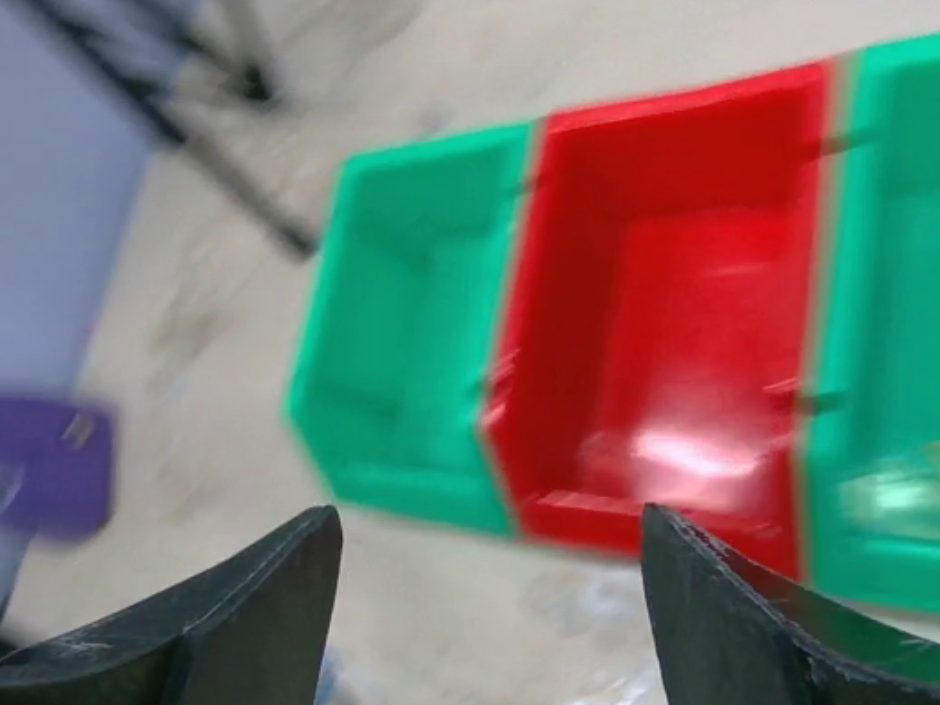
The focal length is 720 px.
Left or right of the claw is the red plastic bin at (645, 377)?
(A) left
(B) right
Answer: (B) right
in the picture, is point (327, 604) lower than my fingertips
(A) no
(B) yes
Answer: (B) yes
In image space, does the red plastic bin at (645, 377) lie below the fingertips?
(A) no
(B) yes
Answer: (A) no
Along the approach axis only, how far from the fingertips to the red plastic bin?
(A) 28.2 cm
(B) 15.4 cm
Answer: (B) 15.4 cm
